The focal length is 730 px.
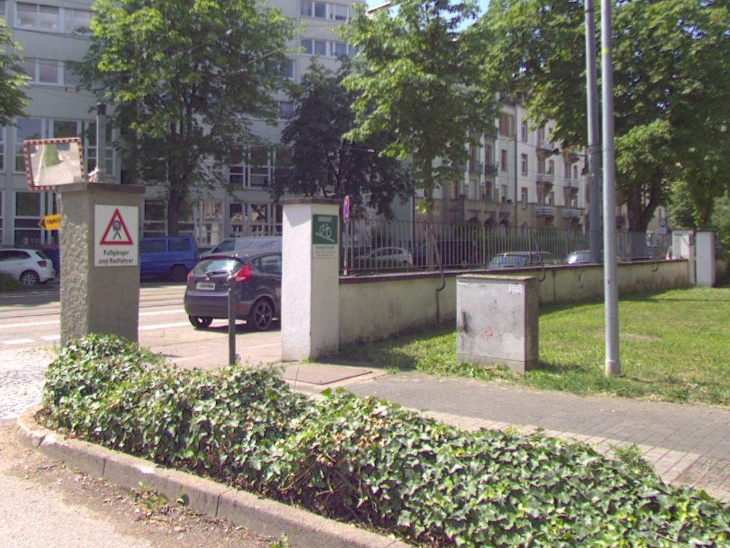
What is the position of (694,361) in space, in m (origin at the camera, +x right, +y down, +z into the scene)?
(3.45, 0.88, 8.33)

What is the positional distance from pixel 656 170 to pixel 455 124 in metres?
11.8

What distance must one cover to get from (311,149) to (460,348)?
106 feet

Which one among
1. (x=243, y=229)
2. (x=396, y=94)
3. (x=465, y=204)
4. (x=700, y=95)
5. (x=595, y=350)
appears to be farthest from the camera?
(x=465, y=204)

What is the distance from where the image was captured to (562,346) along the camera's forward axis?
9338 mm

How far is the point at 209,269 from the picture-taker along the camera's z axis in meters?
13.8

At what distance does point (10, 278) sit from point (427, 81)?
15667mm

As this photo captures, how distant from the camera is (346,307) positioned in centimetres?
917

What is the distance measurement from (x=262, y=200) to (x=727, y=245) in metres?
28.6

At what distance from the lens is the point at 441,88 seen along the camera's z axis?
19.4 metres

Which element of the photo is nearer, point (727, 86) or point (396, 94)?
point (396, 94)

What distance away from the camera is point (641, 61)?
3033 cm

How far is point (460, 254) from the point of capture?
11.7 m

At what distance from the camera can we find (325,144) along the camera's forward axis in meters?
39.7

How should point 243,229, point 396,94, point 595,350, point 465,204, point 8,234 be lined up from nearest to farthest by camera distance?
point 595,350
point 396,94
point 8,234
point 243,229
point 465,204

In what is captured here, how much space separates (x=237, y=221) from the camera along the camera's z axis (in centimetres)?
5498

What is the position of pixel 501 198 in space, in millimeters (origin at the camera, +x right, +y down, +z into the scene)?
(13409, -7479, 75043)

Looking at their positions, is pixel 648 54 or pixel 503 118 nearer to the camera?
pixel 503 118

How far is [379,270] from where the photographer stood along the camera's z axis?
10.1 meters

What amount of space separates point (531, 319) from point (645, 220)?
94.0 feet

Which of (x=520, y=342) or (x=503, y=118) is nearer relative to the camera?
(x=520, y=342)

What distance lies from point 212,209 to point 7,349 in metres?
36.6

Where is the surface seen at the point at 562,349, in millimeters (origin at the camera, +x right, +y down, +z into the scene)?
(2258, 841, 8936)
